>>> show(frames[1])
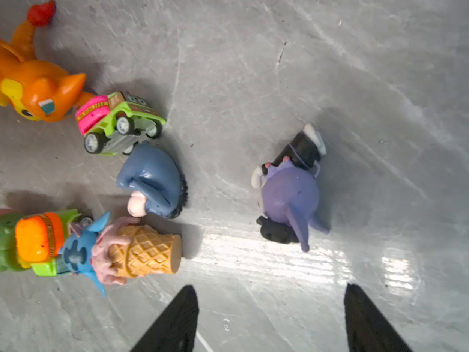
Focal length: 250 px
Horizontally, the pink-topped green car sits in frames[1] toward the left.
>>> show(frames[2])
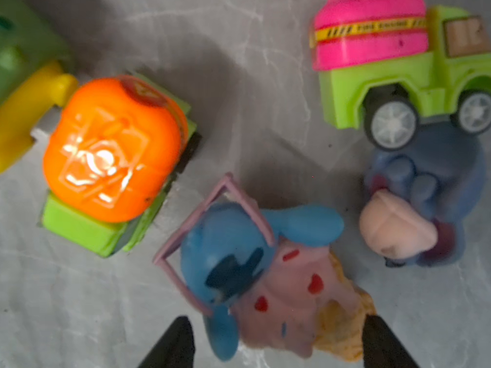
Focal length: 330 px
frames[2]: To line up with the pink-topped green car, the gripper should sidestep right.
